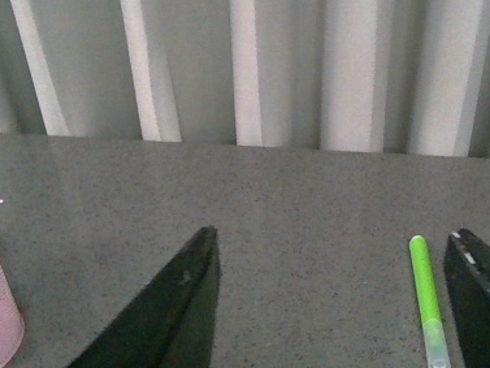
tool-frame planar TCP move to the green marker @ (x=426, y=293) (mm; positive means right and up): [109, -257]
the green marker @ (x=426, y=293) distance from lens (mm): 419
